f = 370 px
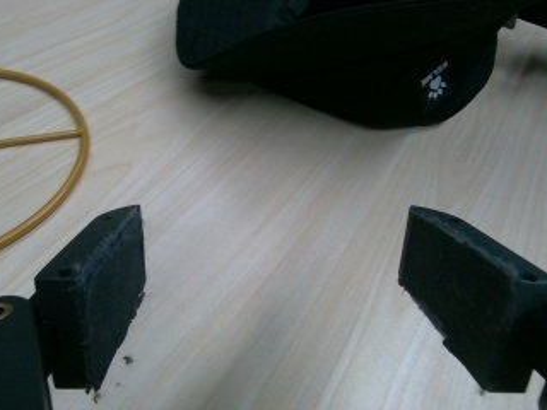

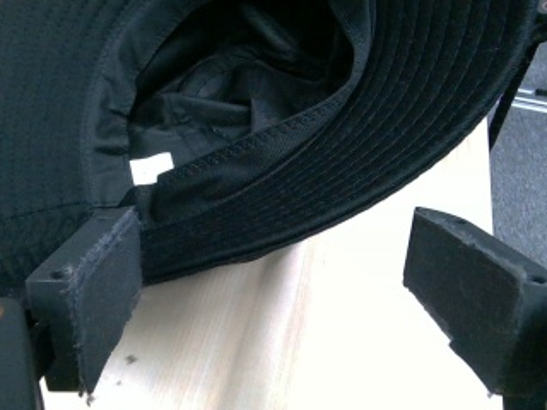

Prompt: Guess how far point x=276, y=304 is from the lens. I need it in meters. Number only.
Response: 0.21

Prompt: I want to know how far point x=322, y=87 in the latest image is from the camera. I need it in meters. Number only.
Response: 0.30

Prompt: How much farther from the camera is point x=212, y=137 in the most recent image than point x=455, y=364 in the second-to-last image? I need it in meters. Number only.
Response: 0.09

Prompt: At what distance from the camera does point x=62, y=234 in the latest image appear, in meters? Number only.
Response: 0.20

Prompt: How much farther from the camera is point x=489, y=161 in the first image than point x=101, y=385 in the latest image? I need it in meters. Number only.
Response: 0.10

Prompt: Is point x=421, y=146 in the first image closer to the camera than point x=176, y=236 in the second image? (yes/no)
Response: no

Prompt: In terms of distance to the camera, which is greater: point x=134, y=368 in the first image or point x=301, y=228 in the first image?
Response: point x=301, y=228 in the first image

